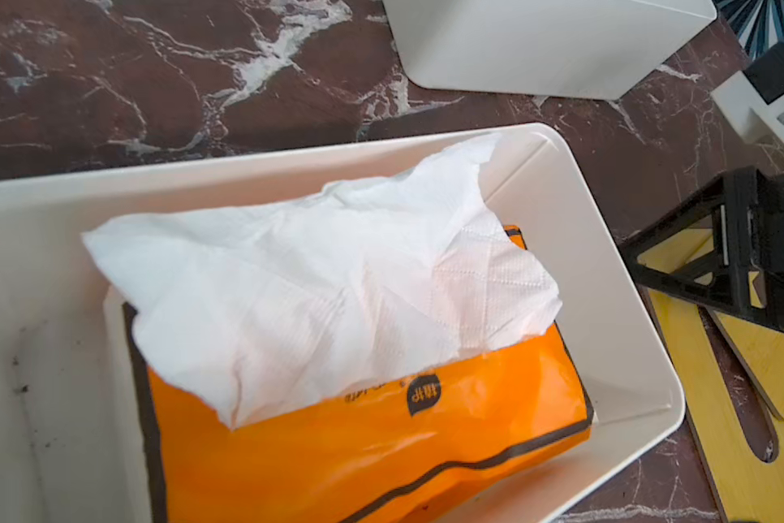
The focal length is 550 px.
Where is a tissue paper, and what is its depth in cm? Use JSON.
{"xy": [300, 301], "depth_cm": 15.7}
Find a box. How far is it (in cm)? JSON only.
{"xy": [614, 0], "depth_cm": 32.0}
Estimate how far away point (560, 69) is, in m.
0.374
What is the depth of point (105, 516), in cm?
19.0
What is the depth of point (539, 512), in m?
0.175
